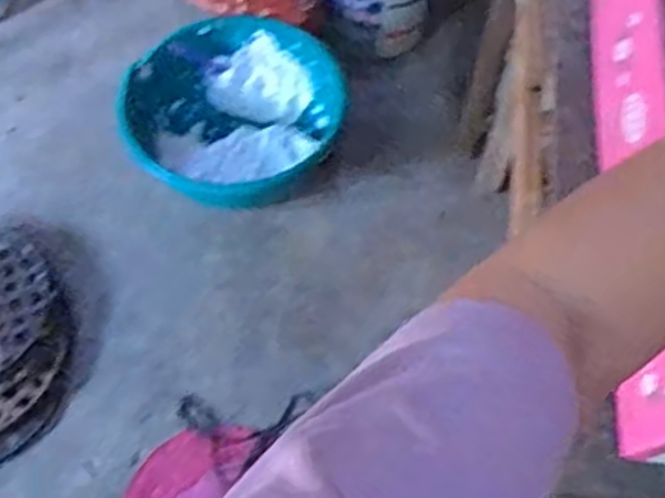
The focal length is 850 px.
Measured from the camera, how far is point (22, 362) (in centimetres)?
153.8

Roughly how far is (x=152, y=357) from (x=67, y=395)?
0.513 feet

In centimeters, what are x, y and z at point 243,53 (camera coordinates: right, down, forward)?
(-19.1, -42.1, 182.9)

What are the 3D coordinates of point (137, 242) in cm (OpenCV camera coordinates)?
(-36.9, -1.4, 164.3)

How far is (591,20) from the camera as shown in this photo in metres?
1.00

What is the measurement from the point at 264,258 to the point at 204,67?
467 millimetres

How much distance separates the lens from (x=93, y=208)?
172.5cm

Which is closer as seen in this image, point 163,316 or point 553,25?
point 553,25

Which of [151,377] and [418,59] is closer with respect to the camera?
[151,377]

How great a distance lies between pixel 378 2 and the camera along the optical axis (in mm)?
1810

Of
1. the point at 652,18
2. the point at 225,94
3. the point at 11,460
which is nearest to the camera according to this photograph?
the point at 652,18

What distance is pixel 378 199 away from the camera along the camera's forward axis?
171.6 centimetres

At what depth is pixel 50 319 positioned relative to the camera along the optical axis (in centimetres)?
157.4

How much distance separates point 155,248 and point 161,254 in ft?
0.06

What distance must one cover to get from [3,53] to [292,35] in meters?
0.67

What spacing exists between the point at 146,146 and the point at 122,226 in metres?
0.28

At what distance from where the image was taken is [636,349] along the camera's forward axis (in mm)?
337

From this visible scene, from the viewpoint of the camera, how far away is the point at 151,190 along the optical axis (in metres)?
1.62

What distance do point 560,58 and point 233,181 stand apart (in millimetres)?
847

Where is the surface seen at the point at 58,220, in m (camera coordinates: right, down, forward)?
(-0.537, -0.057, 1.707)

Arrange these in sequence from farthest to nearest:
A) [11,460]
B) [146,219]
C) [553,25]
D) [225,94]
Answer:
1. [225,94]
2. [146,219]
3. [11,460]
4. [553,25]

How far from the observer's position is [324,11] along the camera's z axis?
1837mm

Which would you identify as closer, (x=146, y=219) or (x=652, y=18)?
(x=652, y=18)
